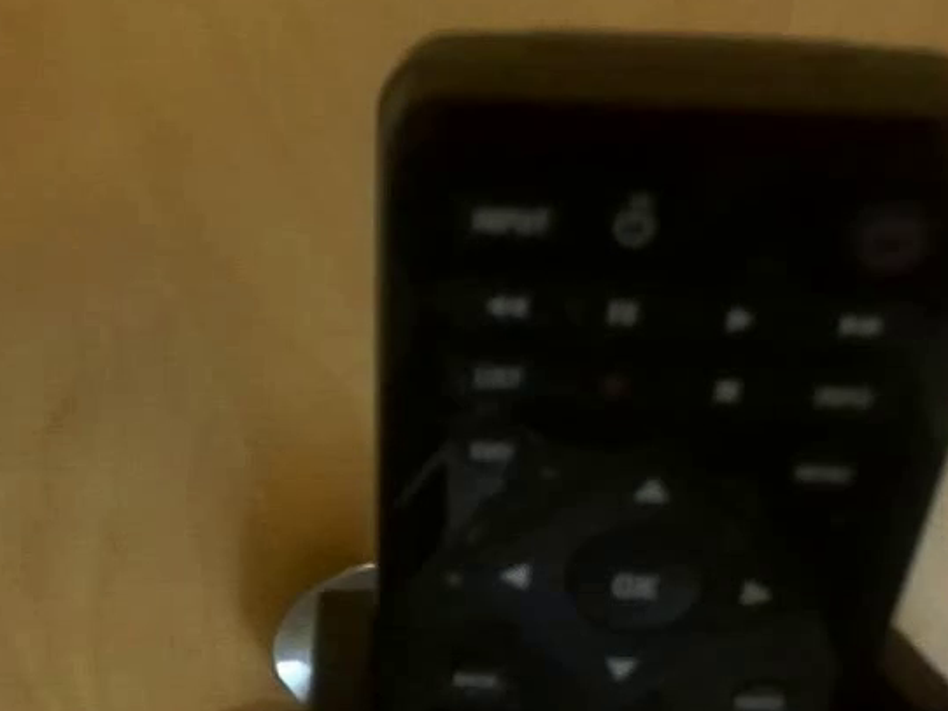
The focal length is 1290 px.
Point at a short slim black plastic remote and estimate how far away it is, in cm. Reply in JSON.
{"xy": [707, 216], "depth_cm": 10.8}
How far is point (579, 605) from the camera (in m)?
0.133
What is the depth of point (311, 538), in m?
0.285
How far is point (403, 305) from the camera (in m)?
0.116
